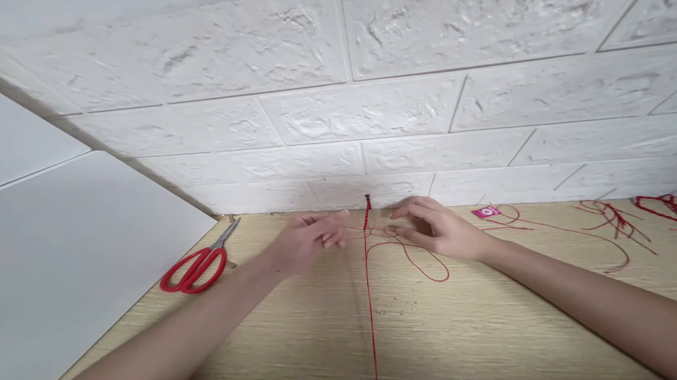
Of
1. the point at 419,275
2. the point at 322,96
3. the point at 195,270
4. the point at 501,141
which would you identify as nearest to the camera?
the point at 322,96

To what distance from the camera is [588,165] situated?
0.785 ft

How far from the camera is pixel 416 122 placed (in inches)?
8.03

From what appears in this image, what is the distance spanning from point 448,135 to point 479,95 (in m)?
0.055

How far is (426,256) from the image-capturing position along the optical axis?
10.75 inches

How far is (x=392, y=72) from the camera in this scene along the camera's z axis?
0.167m

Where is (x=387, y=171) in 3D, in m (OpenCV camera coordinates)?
(0.074, -0.037, 0.275)

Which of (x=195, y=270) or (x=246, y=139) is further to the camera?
(x=195, y=270)

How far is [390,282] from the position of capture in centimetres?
25.4

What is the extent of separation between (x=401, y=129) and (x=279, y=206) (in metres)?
0.288

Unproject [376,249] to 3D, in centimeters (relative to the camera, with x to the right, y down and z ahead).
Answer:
(6.2, 12.7, 29.8)

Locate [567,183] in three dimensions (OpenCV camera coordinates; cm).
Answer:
(36.6, -1.4, 27.2)

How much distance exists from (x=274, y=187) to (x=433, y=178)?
0.260m

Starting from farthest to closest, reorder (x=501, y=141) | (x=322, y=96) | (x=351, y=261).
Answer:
(x=351, y=261) → (x=501, y=141) → (x=322, y=96)

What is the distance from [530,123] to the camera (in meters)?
0.194

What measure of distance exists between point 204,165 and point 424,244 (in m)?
0.351

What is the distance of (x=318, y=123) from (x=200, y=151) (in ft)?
0.577

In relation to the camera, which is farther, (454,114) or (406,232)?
(406,232)

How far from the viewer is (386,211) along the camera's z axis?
14.21 inches

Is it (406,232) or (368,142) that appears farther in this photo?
(406,232)

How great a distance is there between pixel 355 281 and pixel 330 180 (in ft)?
0.652

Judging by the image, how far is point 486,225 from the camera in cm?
29.1

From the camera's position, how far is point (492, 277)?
0.771 feet
